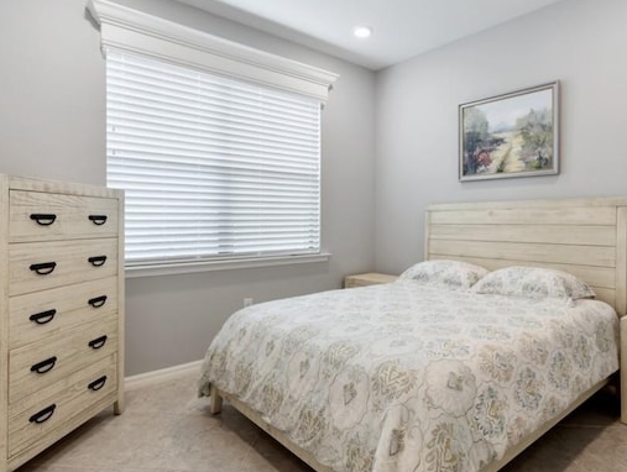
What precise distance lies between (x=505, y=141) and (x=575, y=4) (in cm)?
104

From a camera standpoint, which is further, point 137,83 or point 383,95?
point 383,95

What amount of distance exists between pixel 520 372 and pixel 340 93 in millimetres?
3044

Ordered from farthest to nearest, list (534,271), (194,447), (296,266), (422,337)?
1. (296,266)
2. (534,271)
3. (194,447)
4. (422,337)

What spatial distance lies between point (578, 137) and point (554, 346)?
1.65 metres

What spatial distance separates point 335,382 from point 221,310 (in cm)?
182

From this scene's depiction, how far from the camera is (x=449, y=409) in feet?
4.19

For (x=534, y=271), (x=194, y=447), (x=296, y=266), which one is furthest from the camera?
(x=296, y=266)

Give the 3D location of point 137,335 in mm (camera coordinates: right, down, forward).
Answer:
(-1196, 675, 2791)

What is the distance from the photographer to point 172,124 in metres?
2.85

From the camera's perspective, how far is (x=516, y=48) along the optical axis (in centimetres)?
290

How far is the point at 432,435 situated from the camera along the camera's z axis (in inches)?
48.5

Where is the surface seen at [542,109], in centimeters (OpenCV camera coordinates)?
(173, -96, 275)

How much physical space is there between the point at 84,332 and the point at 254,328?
88 cm

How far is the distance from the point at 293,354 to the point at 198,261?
1472mm

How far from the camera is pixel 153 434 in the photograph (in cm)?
218

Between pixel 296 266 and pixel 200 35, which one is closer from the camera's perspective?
pixel 200 35

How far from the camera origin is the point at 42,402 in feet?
6.14

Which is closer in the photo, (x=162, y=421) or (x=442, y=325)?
(x=442, y=325)

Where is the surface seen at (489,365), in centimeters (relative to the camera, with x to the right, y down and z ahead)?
(67, 49, 147)

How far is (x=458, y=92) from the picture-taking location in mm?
3319

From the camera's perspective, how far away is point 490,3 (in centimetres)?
268

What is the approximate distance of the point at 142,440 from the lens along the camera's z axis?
2124 mm
